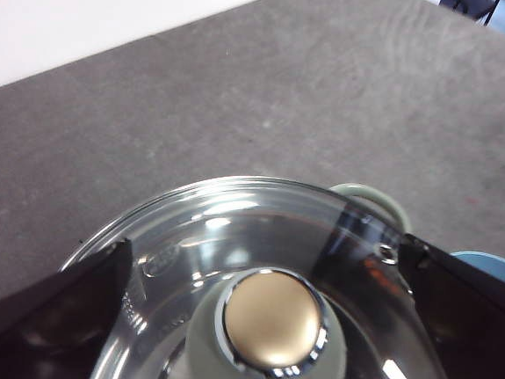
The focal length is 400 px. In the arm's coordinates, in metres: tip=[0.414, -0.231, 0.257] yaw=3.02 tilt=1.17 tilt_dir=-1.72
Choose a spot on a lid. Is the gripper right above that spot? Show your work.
Lid: pixel (209, 231)
Spot straight below the gripper: (261, 312)
Offset right in the image ≈ -0.033 m
Offset up in the image ≈ 0.087 m
Image right, in the arm's axes = (cos(yaw), sin(yaw)) = (cos(3.02), sin(3.02)) = (-0.993, 0.121)
Image up, in the arm's axes = (-sin(yaw), cos(yaw)) = (-0.121, -0.993)
Move = offset right * image right + offset up * image up = -0.033 * (-0.993, 0.121) + 0.087 * (-0.121, -0.993) = (0.022, -0.090) m
Goal = tip + move = (0.414, -0.231) + (0.022, -0.090) = (0.436, -0.321) m
Length of the move = sqrt(0.022^2 + (-0.090)^2) = 0.093 m
Lined up (within 0.02 m)? 0.093 >= 0.02, so no
